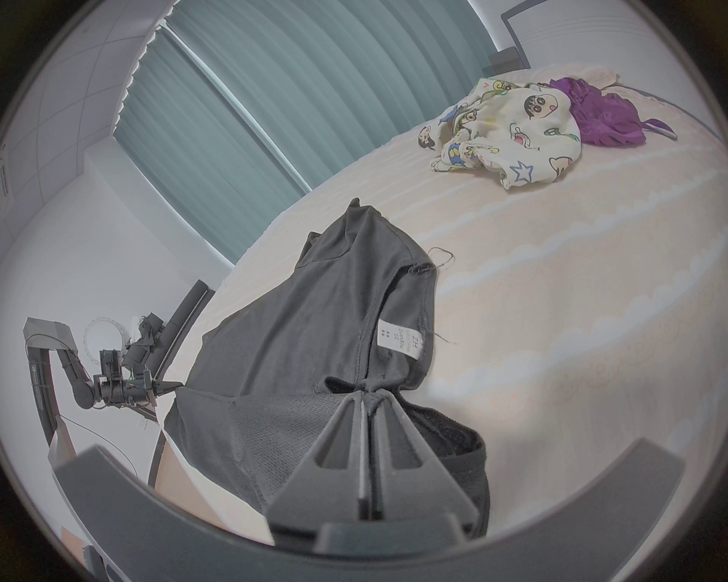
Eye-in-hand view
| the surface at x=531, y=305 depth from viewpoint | 9.9 centimeters |
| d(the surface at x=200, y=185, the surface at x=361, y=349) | 235.5 centimeters |
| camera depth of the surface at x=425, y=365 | 11.6 centimeters |
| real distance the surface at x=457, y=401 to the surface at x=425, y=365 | 2.9 centimeters |
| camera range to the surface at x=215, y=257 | 208.5 centimeters |
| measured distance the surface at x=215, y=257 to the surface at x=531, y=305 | 282.5 centimeters |
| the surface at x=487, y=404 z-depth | 8.3 centimeters |
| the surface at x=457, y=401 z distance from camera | 9.4 centimeters |
